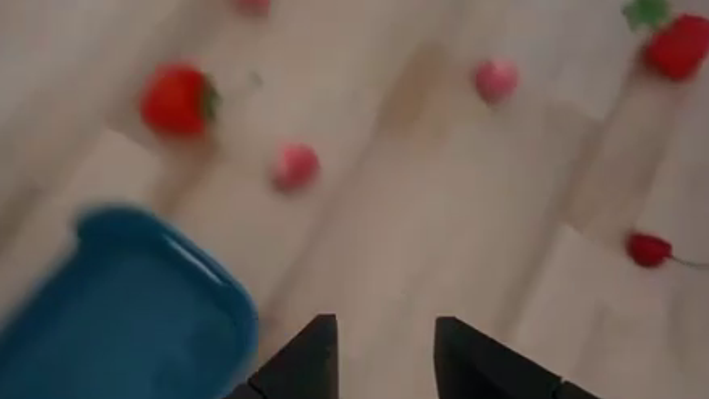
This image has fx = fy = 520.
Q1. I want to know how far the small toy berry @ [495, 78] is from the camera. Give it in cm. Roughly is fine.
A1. Depth: 33 cm.

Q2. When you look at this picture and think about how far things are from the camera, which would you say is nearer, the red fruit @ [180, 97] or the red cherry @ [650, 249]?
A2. the red fruit

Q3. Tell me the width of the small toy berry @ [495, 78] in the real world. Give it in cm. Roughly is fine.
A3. Something like 3 cm.

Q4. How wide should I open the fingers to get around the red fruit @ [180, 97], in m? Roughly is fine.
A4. Around 0.04 m across.

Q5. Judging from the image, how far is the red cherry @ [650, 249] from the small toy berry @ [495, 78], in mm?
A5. It comes to 151 mm.

